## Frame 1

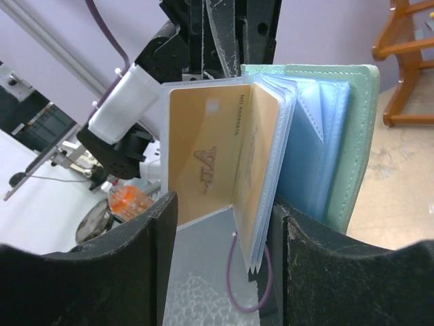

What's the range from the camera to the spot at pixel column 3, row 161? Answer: About 2428 mm from the camera.
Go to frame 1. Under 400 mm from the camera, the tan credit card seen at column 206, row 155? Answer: Yes
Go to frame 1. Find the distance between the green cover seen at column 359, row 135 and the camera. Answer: It's 99 mm away.
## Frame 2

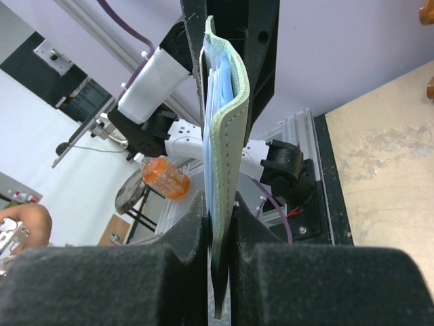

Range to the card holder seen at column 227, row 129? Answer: It's roughly 83 mm from the lens.
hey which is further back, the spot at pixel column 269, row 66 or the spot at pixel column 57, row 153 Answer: I think the spot at pixel column 57, row 153.
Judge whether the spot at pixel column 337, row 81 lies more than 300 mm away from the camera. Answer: Yes
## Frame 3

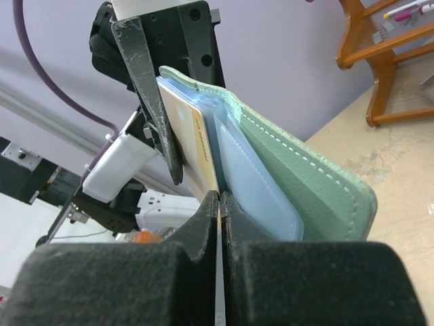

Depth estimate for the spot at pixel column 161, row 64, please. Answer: Around 200 mm.
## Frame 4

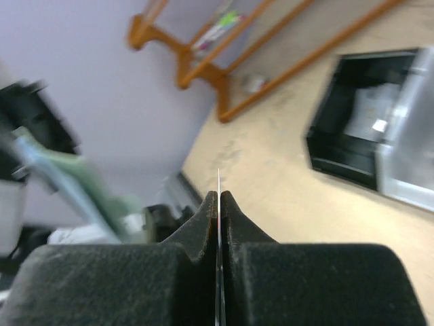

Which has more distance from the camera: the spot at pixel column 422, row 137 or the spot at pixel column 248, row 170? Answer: It would be the spot at pixel column 248, row 170.
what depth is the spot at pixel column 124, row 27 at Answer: It's 681 mm away.
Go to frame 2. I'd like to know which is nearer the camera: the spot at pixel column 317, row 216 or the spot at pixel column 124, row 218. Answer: The spot at pixel column 317, row 216, by the look of it.
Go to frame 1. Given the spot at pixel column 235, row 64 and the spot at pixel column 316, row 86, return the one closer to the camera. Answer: Looks like the spot at pixel column 316, row 86.
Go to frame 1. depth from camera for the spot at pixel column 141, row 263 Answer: I'd say 79 mm.
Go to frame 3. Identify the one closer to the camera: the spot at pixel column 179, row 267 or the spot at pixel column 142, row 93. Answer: The spot at pixel column 179, row 267 is the nearer one.
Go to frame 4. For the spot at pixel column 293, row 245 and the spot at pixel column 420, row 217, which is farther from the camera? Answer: The more distant is the spot at pixel column 420, row 217.
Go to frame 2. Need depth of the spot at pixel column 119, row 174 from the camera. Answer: It's roughly 2993 mm from the lens.
